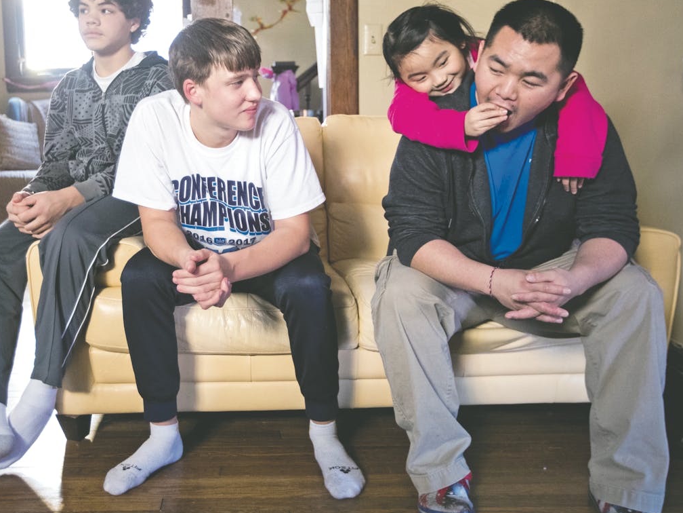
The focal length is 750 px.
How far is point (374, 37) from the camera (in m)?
2.93
